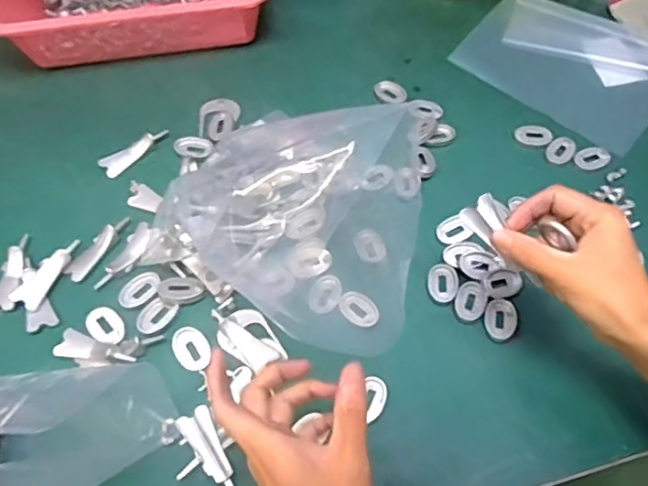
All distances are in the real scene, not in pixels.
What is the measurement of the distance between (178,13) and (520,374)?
0.54m

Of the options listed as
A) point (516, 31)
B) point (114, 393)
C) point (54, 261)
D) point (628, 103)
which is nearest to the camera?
point (114, 393)

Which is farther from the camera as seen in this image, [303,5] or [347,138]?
[303,5]

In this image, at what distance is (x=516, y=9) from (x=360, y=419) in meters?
0.58

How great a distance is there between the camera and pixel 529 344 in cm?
48.3

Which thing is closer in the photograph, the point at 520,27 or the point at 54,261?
the point at 54,261

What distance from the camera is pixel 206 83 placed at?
659 mm

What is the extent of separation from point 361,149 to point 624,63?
1.114 ft

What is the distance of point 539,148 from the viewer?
1.948ft

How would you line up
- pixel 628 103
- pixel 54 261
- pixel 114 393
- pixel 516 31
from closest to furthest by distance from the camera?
1. pixel 114 393
2. pixel 54 261
3. pixel 628 103
4. pixel 516 31

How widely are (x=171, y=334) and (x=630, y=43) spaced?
60.3cm

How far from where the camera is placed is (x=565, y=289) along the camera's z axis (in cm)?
35.4

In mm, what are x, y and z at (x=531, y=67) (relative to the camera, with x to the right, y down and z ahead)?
(239, -202, 663)

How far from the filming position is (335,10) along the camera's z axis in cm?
72.4

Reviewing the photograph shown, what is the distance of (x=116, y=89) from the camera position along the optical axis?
2.175 feet

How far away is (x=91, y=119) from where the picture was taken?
25.14 inches

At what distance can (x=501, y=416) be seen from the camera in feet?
1.52

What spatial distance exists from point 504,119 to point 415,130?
102mm

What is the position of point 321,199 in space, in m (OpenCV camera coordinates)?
(-0.002, -0.041, 0.560)

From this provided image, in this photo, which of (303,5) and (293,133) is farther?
(303,5)

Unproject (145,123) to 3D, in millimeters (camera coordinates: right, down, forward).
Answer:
(-187, -126, 633)

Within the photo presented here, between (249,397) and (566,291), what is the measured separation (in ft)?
0.68

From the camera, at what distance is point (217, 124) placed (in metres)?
0.62
